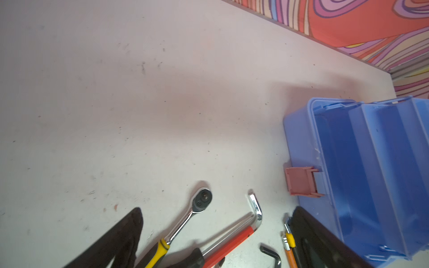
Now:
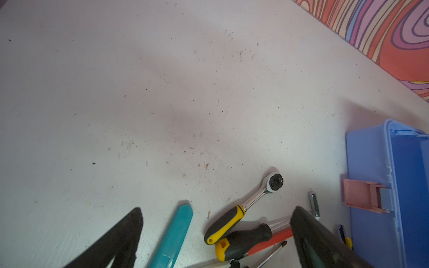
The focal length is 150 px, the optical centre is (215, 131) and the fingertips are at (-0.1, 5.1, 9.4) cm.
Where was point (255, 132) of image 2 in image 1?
[175, 150]
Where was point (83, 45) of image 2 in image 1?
out of view
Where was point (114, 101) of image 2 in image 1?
out of view
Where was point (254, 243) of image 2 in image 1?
out of view
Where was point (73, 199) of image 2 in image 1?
out of view
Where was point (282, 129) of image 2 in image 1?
[208, 136]
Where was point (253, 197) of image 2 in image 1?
[179, 224]
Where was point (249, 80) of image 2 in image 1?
[159, 93]
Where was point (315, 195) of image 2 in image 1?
[254, 196]
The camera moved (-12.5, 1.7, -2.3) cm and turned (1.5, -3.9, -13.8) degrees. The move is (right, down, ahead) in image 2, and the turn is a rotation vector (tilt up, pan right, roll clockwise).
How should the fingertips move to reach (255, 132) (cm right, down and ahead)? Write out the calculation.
Match in image 1: (175, 150)
Lens distortion: small
With the camera's turn undone = (175, 150) rotated by (-1.5, 3.9, 13.8) degrees = (182, 145)
Disparity in x = 182 - 255 = -73 px
Pixels from centre = 182 - 215 = -33 px
Depth = (focal length * move right - pixels from centre * move ahead) / disparity = (150 * (-12.5) - (-33) * (-2.3)) / (-73) = (-1875 - 75.9) / (-73) = -1950.9 / (-73) = 26.7 cm
Right of the camera = (x - centre x) * depth / focal length = (255 - 215) * 26.7 / 150 = 7.1 cm
Down from the camera = (y - centre y) * depth / focal length = (132 - 131) * 26.7 / 150 = 0.2 cm
Offset = (right, down, depth) - fingertips = (7.1, 0.2, 26.7) - (-0.1, 5.1, 9.4) = (7.2, -4.9, 17.3) cm
Would closing now pinch that exact spot? no
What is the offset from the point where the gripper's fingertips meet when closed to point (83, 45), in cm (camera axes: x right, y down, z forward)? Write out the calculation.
Match in image 1: out of view, so can't triangulate
Estimated depth ≈ 20.4 cm
Right of the camera ≈ -18.1 cm
Down from the camera ≈ -11.0 cm
Offset = (right, down, depth) - fingertips = (-18.1, -11.0, 20.4) - (-0.1, 5.1, 9.4) = (-18.0, -16.1, 11.0) cm
Would closing now pinch that exact spot? no
